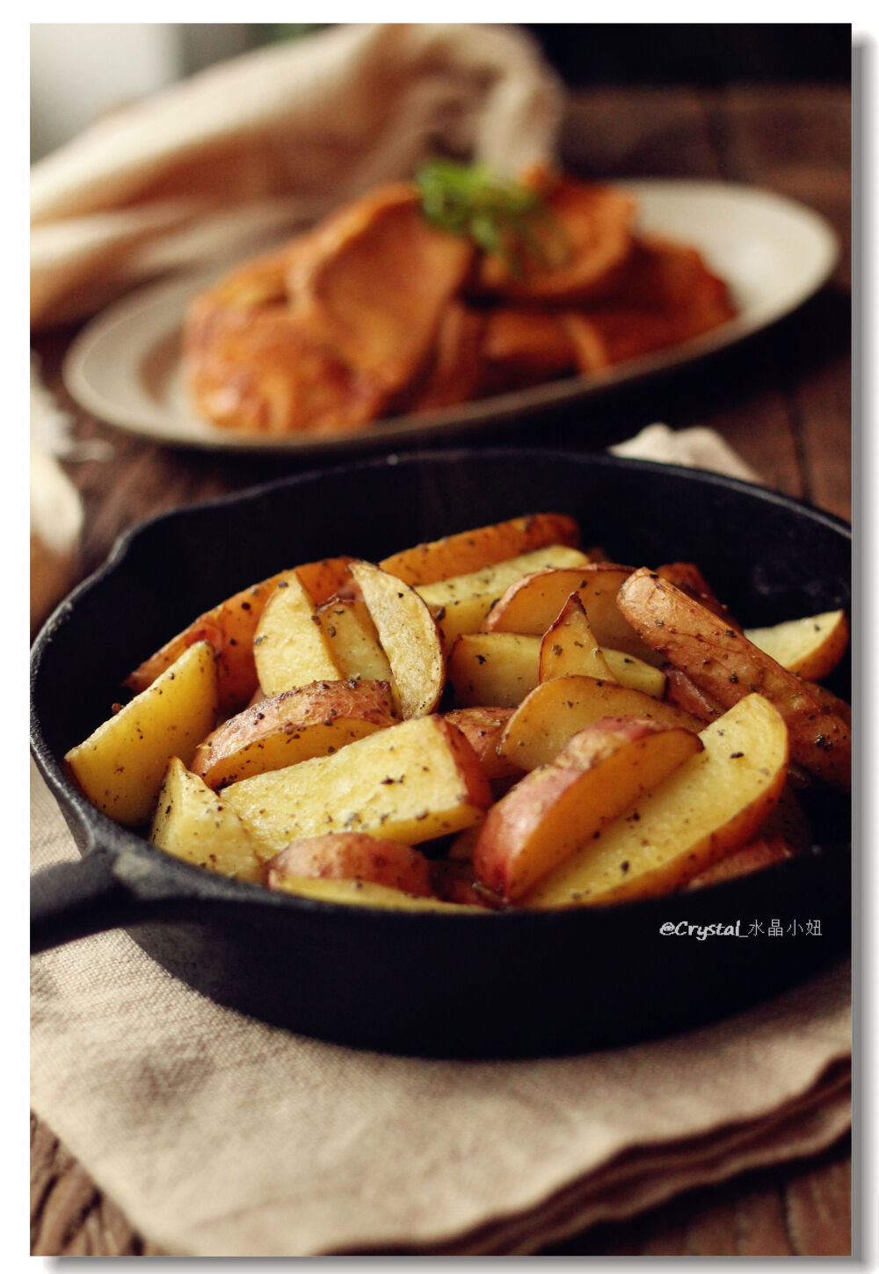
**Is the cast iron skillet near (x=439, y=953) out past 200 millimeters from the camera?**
Yes

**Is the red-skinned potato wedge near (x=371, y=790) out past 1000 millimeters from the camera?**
No

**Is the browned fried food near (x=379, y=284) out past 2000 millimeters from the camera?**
No

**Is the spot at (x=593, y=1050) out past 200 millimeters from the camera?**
Yes

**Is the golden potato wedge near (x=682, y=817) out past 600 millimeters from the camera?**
No

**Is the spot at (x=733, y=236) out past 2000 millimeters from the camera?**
No

